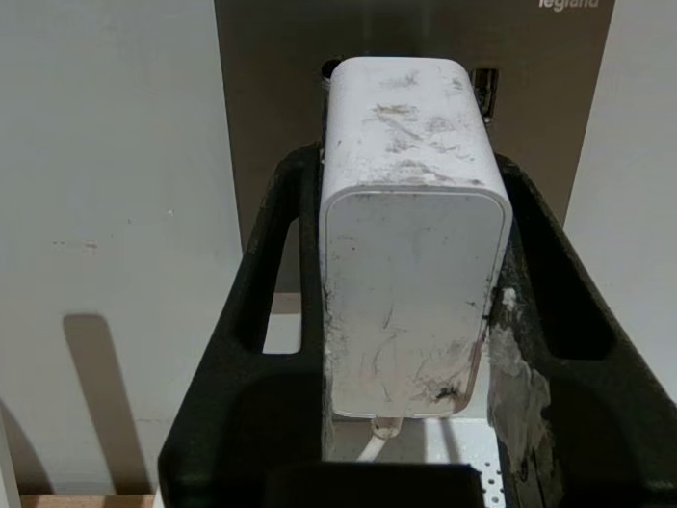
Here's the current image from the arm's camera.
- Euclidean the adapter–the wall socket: 65 millimetres.
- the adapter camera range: 97 millimetres.
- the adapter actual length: 70 millimetres.
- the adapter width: 30 millimetres.
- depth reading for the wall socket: 138 millimetres.
